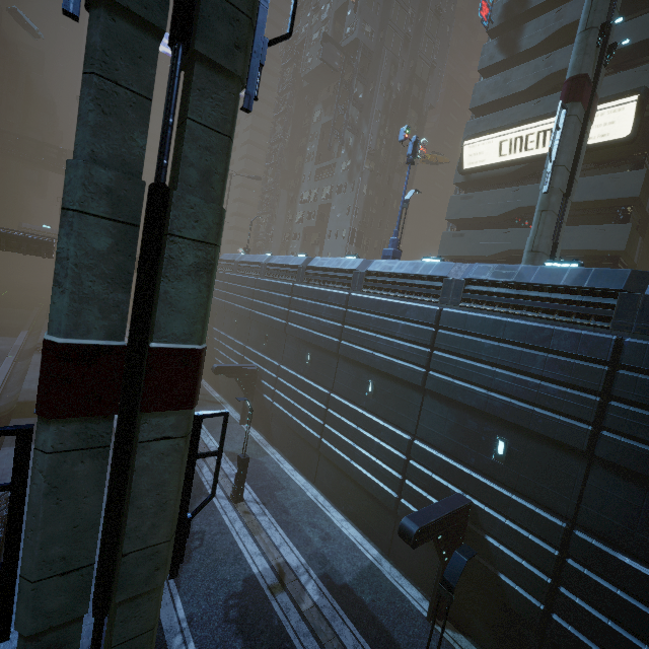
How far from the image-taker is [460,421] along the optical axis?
13.1 meters

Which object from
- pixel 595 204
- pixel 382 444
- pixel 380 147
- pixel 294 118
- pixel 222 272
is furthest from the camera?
pixel 294 118

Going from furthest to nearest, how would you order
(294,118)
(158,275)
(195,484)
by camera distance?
(294,118) > (195,484) > (158,275)

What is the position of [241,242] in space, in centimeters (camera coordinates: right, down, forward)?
(-1845, -1822, 7244)

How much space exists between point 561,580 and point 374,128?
44.5 metres

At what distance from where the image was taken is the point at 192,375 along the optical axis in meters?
5.60

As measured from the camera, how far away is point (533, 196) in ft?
73.0

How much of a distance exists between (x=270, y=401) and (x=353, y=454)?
9.11 meters

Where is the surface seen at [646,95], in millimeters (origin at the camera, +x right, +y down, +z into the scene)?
(17720, -12585, 17859)

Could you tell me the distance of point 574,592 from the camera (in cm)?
991

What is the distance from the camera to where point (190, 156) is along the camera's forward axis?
5.04 meters

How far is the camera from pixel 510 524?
1125 centimetres

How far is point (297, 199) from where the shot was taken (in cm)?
5094

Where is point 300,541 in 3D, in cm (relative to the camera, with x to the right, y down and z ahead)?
(-112, 1019, 1527)

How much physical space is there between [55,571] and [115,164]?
240 inches

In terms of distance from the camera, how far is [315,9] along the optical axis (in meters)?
45.8

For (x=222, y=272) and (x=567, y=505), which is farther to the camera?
(x=222, y=272)

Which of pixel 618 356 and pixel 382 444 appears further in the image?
pixel 382 444

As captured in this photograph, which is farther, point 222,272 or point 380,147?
point 380,147

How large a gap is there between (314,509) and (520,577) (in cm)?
998

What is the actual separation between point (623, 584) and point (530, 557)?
7.55 feet

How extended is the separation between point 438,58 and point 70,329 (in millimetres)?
60995

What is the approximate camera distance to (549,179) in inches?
531
